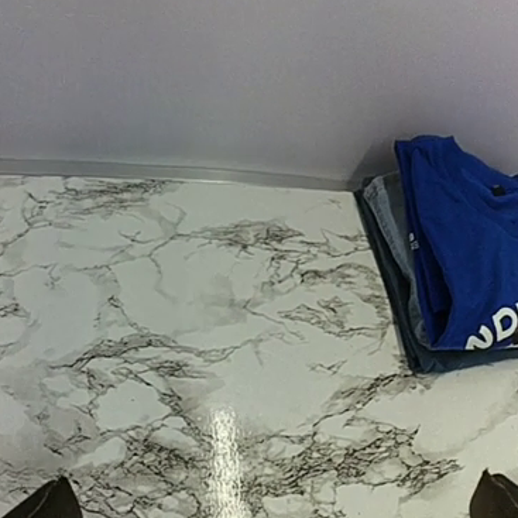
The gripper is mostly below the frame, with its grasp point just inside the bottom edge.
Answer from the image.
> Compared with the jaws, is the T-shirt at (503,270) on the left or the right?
right
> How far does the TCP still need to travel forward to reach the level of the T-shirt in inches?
12.3 inches
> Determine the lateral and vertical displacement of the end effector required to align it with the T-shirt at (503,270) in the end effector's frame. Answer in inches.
right: 8.5 inches, down: 3.5 inches
